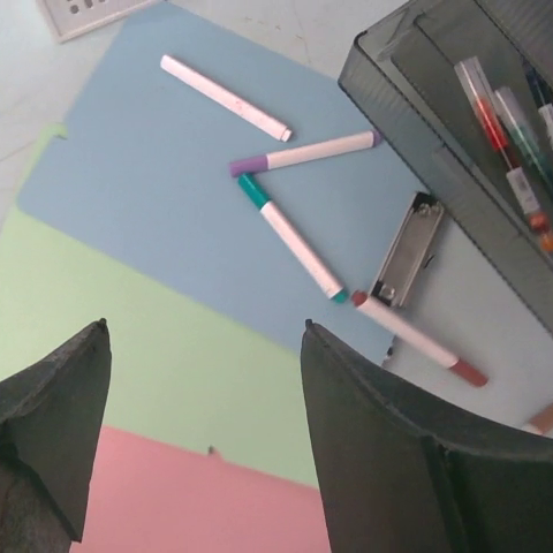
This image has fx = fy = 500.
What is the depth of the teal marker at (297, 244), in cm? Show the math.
Real span ≈ 12.5 cm
Edge pixels: (241, 175), (344, 302)
Span in the image = √((344 - 241)² + (302 - 175)²) = 164 px
Distance from the camera = focal length · real span / span in the image = 500 · 12.5 / 164 = 38.1 cm
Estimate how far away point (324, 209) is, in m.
0.391
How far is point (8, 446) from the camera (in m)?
0.073
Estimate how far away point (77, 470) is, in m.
0.111
